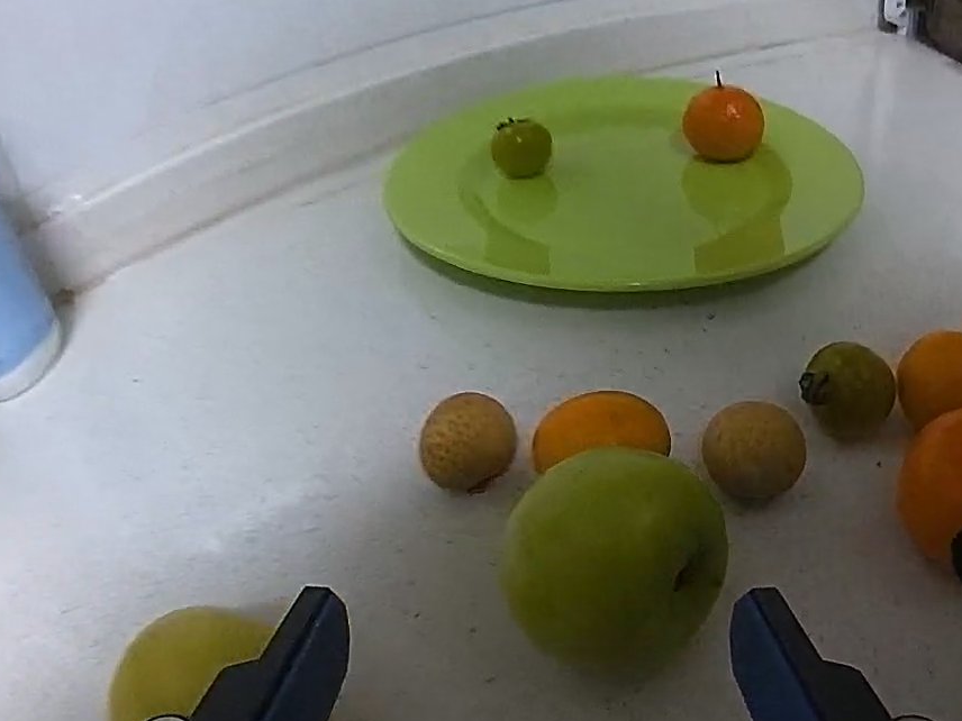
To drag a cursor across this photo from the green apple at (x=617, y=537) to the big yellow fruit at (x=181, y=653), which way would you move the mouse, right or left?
Left
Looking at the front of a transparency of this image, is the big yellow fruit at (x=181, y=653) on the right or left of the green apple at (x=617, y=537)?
Left
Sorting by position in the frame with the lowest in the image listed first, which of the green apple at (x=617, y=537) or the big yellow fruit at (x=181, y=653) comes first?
The big yellow fruit
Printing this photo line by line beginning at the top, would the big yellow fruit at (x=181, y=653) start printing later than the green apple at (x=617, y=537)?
Yes
